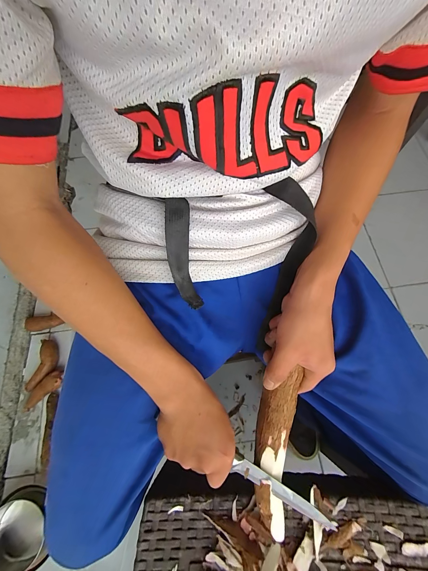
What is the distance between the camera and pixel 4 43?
0.13 meters

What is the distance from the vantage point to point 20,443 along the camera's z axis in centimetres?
70.7

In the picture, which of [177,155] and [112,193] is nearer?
[177,155]

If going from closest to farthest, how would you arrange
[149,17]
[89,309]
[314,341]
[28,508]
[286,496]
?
[149,17]
[89,309]
[314,341]
[286,496]
[28,508]

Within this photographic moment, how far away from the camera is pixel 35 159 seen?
16.9 centimetres

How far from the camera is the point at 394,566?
0.924 feet

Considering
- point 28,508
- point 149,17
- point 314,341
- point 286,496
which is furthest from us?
point 28,508

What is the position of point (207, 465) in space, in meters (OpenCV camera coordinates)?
(-0.007, 0.183, 0.252)

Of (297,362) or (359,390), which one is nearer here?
(297,362)

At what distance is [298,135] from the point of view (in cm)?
21.6

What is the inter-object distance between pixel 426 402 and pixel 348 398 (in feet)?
0.26

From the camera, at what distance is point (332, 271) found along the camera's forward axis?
9.96 inches

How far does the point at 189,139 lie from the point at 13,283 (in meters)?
0.92

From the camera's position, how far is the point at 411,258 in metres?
1.15

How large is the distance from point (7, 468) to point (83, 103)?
0.94m

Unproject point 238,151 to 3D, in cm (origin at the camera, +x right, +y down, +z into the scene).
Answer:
(1.9, -10.5, 19.3)

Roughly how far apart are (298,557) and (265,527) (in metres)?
0.05

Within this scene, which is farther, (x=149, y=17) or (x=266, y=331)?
(x=266, y=331)

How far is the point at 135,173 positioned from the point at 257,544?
16.72 inches

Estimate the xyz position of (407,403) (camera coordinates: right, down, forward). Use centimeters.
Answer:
(21.5, 13.2, 27.5)

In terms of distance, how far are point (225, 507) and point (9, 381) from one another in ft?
2.50

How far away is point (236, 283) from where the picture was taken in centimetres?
28.8

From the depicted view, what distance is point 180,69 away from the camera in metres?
0.14
